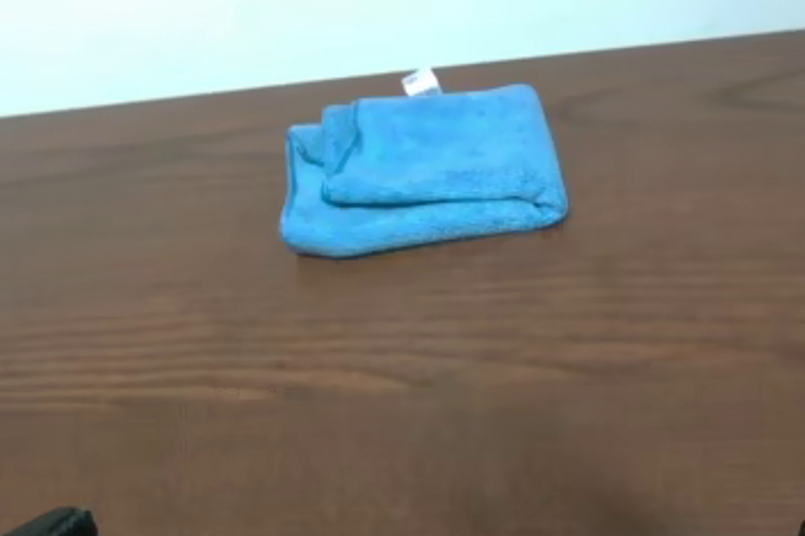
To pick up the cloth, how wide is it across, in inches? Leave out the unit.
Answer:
6.1
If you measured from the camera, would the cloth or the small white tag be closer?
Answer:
cloth
